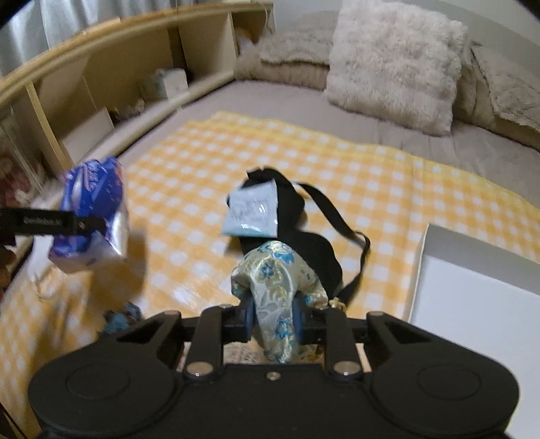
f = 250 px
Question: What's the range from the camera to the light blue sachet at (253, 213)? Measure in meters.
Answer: ~0.319 meters

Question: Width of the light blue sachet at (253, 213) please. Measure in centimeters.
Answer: ~6.5 centimeters

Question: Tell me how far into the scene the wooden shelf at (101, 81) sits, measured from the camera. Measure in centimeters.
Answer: ~53.3 centimeters

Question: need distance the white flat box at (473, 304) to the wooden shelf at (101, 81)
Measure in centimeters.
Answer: ~100.9 centimeters

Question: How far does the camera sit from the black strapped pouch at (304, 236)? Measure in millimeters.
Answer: ~299 millimeters

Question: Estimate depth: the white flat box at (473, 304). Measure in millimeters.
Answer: ~225 millimeters

